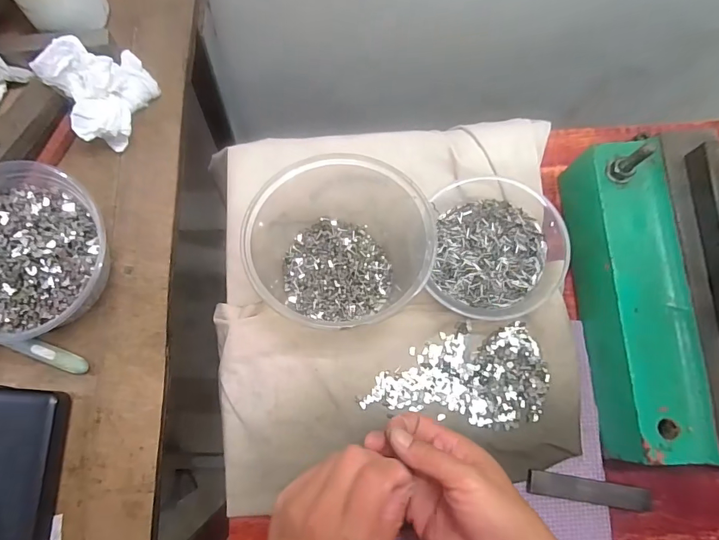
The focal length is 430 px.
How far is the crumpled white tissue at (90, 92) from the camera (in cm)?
36.0
